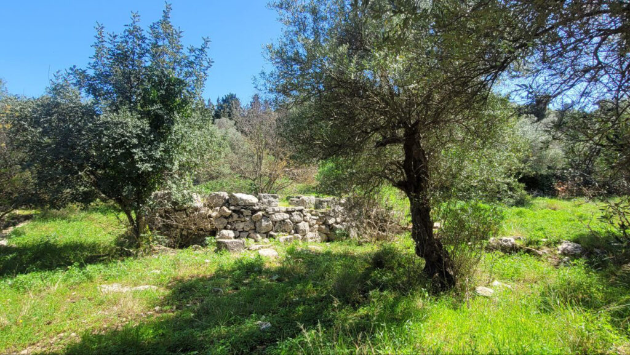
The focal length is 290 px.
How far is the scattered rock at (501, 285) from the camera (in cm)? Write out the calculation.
Edge pixels: (491, 283), (511, 286)
Real size ~ 33.2 cm
Size in pixels = sqrt((511 - 491)**2 + (286 - 283)**2) = 20 px
Depth = focal length * real size / size in pixels = 290 * 33.2 / 20 = 481.4 cm
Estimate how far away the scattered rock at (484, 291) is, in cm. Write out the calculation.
Edge pixels: (474, 289), (494, 293)
Real size ~ 29.4 cm
Size in pixels = sqrt((494 - 474)**2 + (293 - 289)**2) = 20 px
Depth = focal length * real size / size in pixels = 290 * 29.4 / 20 = 426.3 cm
